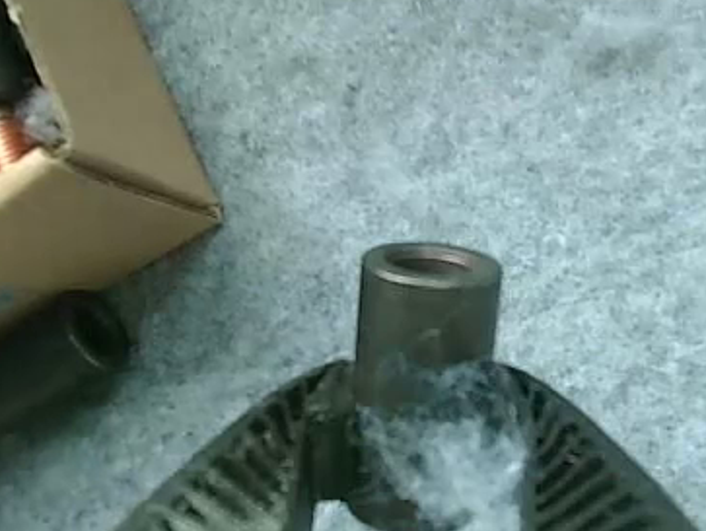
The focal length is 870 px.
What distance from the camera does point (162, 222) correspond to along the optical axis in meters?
0.173

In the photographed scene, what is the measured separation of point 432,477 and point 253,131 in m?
0.102

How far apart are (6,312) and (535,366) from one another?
0.102 meters

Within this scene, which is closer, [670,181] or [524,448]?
[524,448]

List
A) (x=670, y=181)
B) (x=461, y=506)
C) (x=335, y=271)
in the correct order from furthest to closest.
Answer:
(x=335, y=271) > (x=670, y=181) > (x=461, y=506)

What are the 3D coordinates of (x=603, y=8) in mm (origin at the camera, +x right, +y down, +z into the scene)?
(48, -49, 161)

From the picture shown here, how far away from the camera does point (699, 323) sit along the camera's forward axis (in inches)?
5.88

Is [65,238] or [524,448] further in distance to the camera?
[65,238]

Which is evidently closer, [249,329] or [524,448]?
[524,448]

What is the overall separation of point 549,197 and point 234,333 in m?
0.069

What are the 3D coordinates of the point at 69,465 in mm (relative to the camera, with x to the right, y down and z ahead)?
(-57, 41, 192)

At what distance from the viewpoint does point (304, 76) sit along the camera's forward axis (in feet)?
0.600

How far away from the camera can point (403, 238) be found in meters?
0.171

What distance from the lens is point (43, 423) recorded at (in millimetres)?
195

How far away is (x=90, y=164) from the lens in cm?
14.6

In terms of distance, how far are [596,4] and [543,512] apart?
0.104 meters

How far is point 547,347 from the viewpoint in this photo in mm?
158

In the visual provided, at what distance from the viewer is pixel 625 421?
0.152 meters

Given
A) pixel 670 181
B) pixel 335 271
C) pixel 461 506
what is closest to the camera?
pixel 461 506

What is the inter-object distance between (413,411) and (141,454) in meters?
0.098

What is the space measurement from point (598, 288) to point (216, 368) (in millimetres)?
78

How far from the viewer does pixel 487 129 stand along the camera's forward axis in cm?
16.7

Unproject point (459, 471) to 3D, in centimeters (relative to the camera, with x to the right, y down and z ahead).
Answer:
(1.3, 2.4, 10.3)
